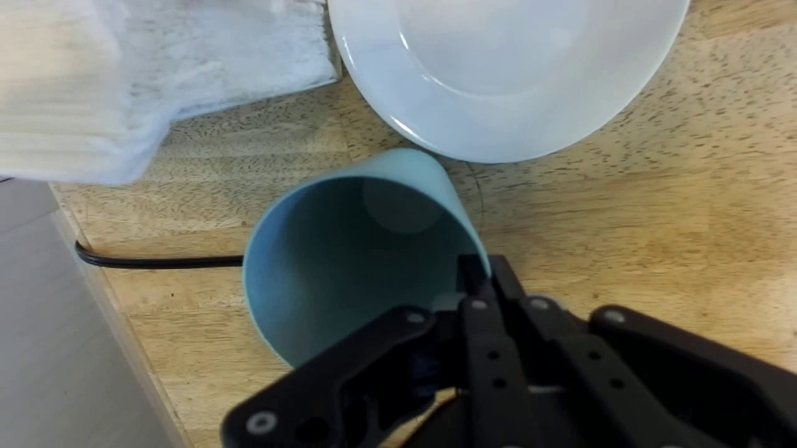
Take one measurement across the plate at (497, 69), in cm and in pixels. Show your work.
Physical span ~ 14.3 cm
Edge pixels: (354, 81), (648, 81)
Span in the image = 648 - 354 = 294 px
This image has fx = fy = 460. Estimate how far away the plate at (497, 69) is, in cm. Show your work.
Depth = focal length * physical span / span in the image = 460 * 14.3 / 294 = 22.4 cm
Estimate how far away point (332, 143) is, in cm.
27.8
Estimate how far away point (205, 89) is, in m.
0.14
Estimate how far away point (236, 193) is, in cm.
30.7
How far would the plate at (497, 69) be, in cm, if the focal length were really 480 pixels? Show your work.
Depth = focal length * physical span / span in the image = 480 * 14.3 / 294 = 23.3 cm
